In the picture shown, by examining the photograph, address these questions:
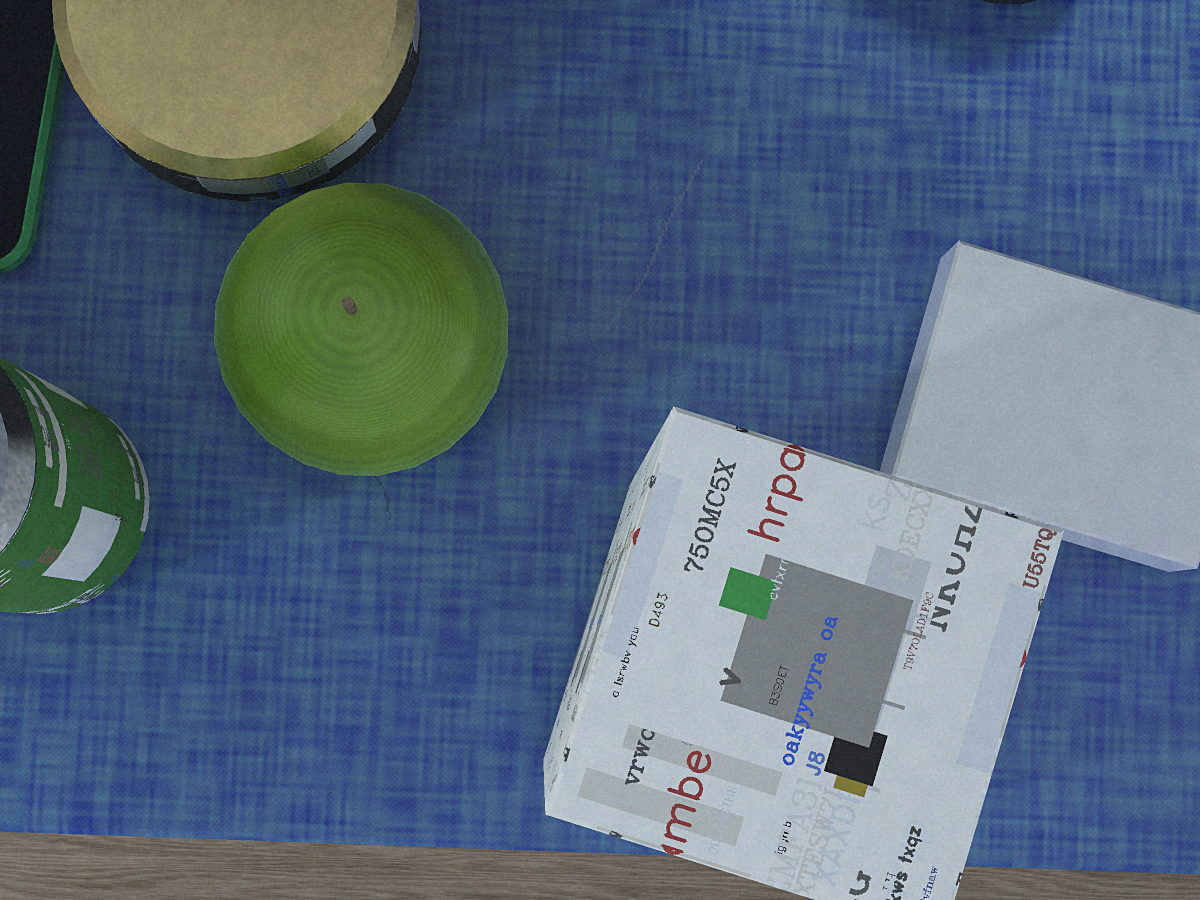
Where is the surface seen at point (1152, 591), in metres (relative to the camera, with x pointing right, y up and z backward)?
(0.135, -0.035, -0.562)

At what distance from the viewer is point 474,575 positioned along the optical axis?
558 millimetres

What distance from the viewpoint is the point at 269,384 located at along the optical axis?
0.506 metres

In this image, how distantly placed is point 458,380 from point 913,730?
17.0 cm

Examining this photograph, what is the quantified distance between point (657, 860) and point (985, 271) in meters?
0.965

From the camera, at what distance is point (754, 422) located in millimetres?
563

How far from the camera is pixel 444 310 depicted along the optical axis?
0.505 m

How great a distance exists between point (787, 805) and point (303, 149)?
22.6 centimetres

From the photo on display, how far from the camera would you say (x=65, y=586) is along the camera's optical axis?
19.91 inches

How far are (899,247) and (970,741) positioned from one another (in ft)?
0.710

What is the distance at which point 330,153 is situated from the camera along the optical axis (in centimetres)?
53.6

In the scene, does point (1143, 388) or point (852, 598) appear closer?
point (852, 598)

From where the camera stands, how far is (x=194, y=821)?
55.1 centimetres

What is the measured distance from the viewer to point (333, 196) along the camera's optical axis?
51.4 centimetres

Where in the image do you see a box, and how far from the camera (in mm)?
(797, 667), 375 mm

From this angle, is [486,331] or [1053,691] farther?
[1053,691]

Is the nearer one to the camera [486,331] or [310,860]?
[486,331]

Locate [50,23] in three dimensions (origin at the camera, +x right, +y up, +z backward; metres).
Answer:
(-0.134, 0.104, -0.558)
